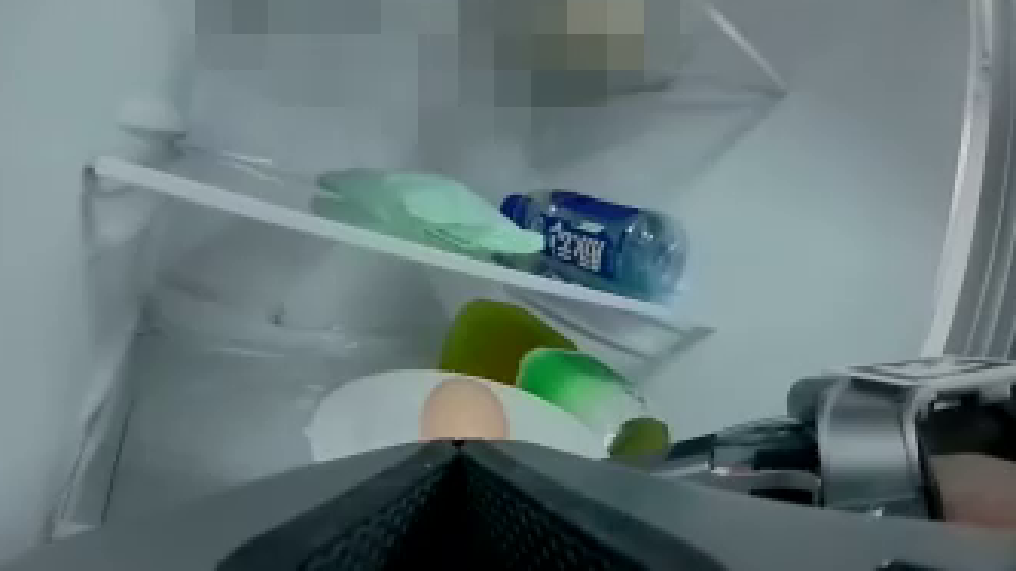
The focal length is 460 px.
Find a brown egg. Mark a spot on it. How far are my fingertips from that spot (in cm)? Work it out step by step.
Where the fingertips would meet: at (493, 432), depth ≈ 11.0 cm
Brown egg: at (462, 410), depth ≈ 21.1 cm
Forward = object depth − fingertip depth = 21.1 − 11.0 = 10.1 cm
Right of the fingertips ≈ -0.8 cm
Down from the fingertips ≈ 3.8 cm
Distance = √(forward² + right² + down²) = √(10.1² + (-0.8)² + 3.8²) = 10.8 cm
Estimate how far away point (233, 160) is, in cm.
40.3
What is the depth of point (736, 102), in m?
0.359
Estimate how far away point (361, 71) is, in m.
0.447
